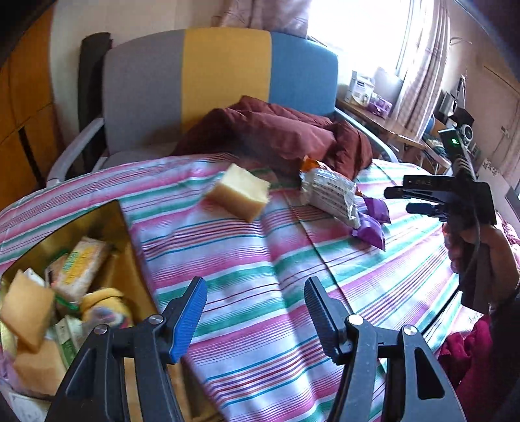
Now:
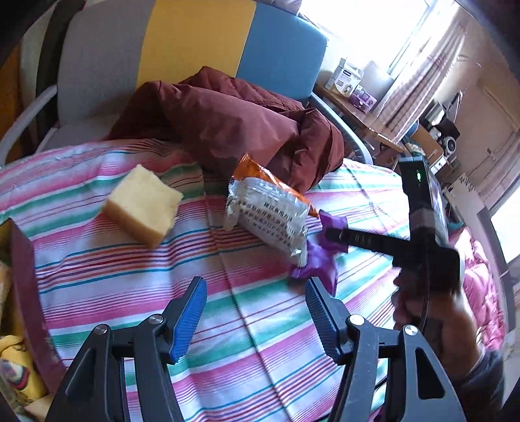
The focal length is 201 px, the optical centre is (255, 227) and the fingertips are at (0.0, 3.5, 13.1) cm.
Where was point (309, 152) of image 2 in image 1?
[346, 153]
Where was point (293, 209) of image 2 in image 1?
[346, 186]
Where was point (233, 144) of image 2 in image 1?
[295, 150]
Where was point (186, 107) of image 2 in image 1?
[255, 127]
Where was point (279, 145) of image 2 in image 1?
[325, 149]
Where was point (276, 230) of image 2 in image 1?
[337, 200]
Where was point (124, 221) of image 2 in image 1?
[232, 200]
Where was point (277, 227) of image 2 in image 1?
[338, 198]
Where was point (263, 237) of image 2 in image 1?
[328, 208]
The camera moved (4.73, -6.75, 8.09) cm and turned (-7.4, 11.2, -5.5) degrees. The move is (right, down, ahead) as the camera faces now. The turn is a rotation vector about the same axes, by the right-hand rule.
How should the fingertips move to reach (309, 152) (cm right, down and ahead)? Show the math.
Match in image 1: (346, 153)
Lens distortion: too large to triangulate
Depth ≈ 28.5 cm
Right of the camera ≈ 8.2 cm
Down from the camera ≈ -11.4 cm
From the fingertips = (right, down, depth) - fingertips = (8.2, -11.4, 28.5) - (0.0, 3.5, 13.1) = (8.2, -14.9, 15.4) cm
Between the fingers? no
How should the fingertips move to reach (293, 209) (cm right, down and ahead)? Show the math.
Match in image 1: (346, 186)
Lens distortion: too large to triangulate
Depth ≈ 20.0 cm
Right of the camera = (x - centre x) · depth / focal length = (293 - 255) · 20.0 / 201 = 3.8 cm
Down from the camera = (y - centre y) · depth / focal length = (209 - 227) · 20.0 / 201 = -1.8 cm
From the fingertips = (right, down, depth) - fingertips = (3.8, -1.8, 20.0) - (0.0, 3.5, 13.1) = (3.8, -5.3, 6.9) cm
Between the fingers? no
